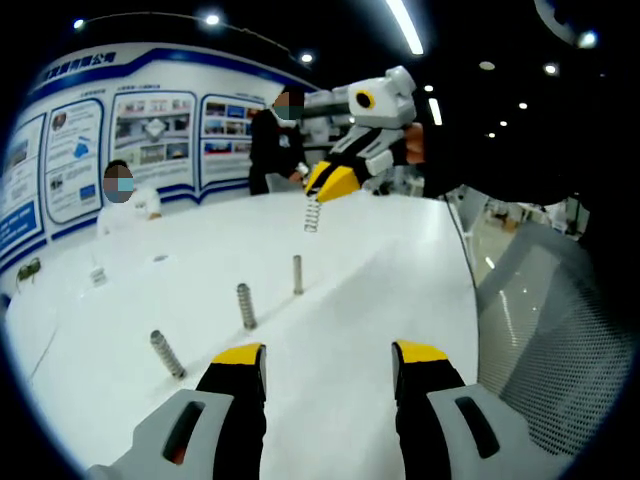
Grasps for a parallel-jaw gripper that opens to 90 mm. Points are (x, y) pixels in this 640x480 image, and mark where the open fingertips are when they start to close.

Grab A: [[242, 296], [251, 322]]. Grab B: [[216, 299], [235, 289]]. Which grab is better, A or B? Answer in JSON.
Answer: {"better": "A", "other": "misses"}

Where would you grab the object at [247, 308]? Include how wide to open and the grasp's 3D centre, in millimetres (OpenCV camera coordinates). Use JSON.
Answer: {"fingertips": [[224, 316], [267, 300]], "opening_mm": 56, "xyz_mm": [-89, 72, 222]}

